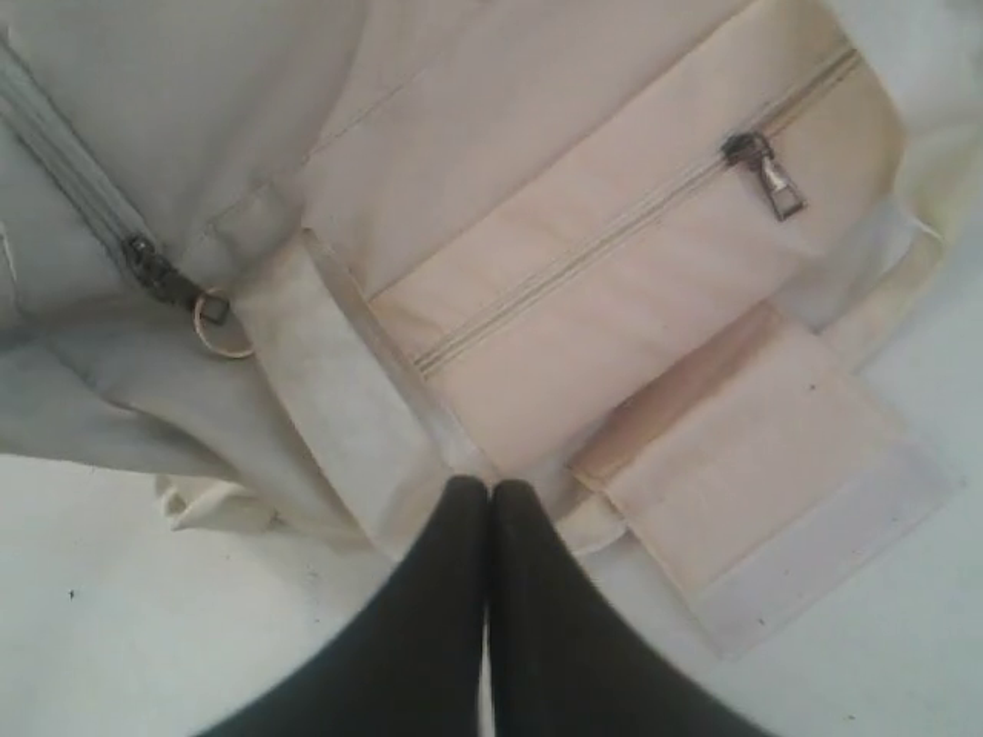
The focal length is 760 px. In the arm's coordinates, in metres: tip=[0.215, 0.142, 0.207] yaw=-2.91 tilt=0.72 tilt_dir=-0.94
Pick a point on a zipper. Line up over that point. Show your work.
Zipper: pixel (748, 149)
Where the gripper would land: (638, 559)
Offset right in the picture: about 0.052 m
Offset up in the picture: about 0.138 m
Picture right, in the arm's axes = (cos(yaw), sin(yaw)) = (cos(-2.91), sin(-2.91)) = (-0.973, -0.230)
Picture up, in the arm's axes = (-sin(yaw), cos(yaw)) = (0.230, -0.973)
Move = offset right * picture right + offset up * picture up = 0.052 * (-0.973, -0.230) + 0.138 * (0.230, -0.973) = (-0.019, -0.146) m
Goal = tip + move = (0.215, 0.142) + (-0.019, -0.146) = (0.196, -0.004) m
Distance to move = sqrt((-0.019)^2 + (-0.146)^2) = 0.147 m
Lined up before the move (within 0.02 m)? 0.147 >= 0.02, so no
